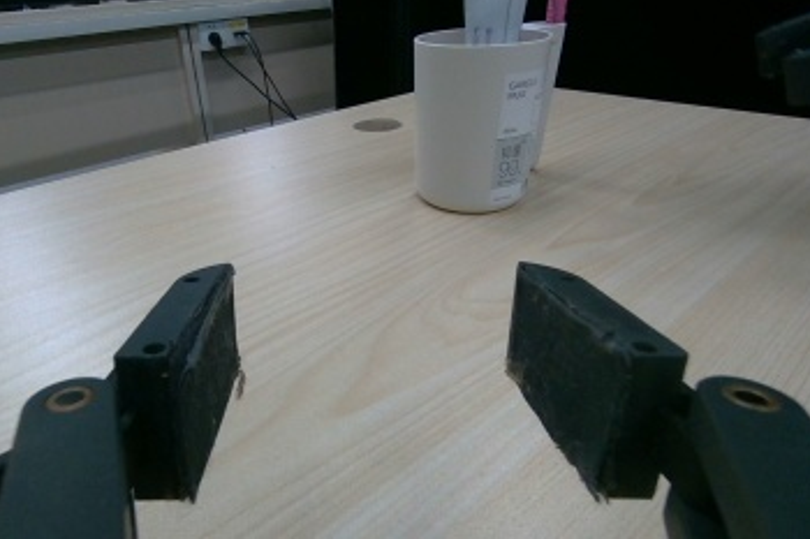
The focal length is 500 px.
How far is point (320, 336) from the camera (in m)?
0.210
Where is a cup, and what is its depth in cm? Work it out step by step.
Pixel: (477, 82)
Opposite edges: (482, 45), (482, 211)
Size in the image = 211 - 45 = 166 px
Real size ≈ 9.3 cm
Depth = focal length · real size / size in the image = 500 · 9.3 / 166 = 28.0 cm
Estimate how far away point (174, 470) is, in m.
0.072
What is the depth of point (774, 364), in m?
0.182
